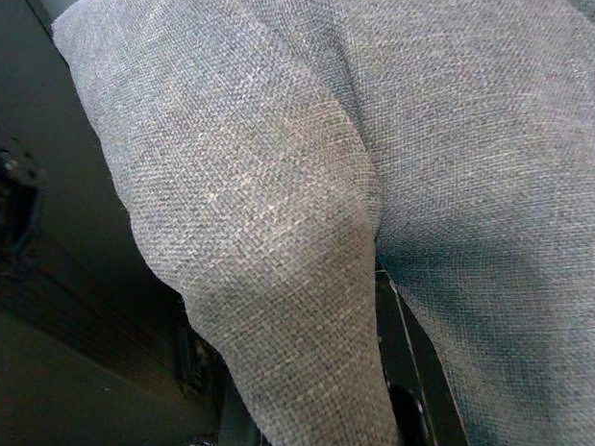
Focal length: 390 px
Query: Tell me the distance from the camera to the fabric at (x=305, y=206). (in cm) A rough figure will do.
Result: 6 cm
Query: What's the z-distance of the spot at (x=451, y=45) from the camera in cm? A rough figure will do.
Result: 7 cm
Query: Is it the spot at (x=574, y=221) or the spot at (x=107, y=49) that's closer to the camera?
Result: the spot at (x=574, y=221)
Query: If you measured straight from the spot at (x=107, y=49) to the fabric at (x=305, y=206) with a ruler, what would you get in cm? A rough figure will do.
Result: 7 cm
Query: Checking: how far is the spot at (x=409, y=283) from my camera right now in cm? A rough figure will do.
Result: 9 cm
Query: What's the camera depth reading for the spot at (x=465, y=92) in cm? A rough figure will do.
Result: 7 cm
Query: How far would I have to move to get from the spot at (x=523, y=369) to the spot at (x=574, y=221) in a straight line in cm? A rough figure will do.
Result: 3 cm
